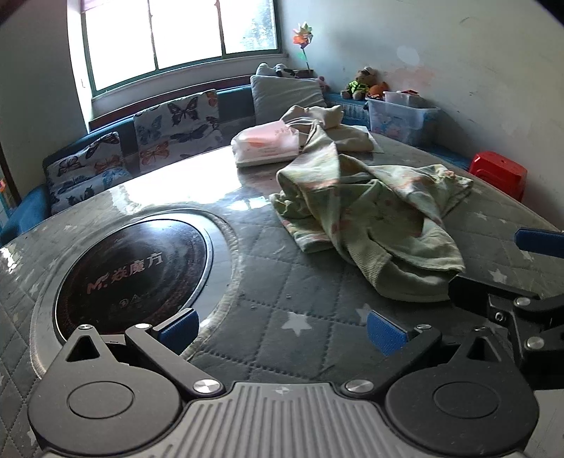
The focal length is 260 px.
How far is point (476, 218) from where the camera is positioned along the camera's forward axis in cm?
30.4

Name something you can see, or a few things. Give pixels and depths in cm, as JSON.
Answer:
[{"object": "beige garment", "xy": [335, 129], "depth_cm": 55.0}, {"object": "table", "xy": [282, 282], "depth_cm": 25.1}, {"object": "crumpled pale green garment", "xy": [366, 218], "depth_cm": 28.3}, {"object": "pink-white tissue pack", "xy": [267, 143], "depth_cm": 46.4}, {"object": "round black hotplate", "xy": [129, 271], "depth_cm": 28.4}]

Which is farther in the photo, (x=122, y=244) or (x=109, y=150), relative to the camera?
(x=109, y=150)

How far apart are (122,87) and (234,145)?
7.401 feet

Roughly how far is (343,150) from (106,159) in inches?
63.76

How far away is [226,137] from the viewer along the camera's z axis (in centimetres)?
175.0

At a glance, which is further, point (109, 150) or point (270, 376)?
point (109, 150)

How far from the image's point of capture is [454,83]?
1097 millimetres

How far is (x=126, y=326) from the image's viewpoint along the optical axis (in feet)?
0.721

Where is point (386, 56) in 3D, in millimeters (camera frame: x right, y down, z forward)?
(745, -1387, 1419)

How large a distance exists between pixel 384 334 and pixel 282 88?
2082mm

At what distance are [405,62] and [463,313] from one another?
1.869m

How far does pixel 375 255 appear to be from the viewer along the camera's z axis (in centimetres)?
22.8

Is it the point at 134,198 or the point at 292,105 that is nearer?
the point at 134,198

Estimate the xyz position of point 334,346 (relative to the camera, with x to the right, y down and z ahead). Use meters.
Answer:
(0.040, 0.077, 0.191)

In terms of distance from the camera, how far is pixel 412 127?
4.298 feet

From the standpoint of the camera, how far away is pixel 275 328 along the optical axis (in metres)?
0.208

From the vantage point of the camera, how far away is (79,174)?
4.207 ft
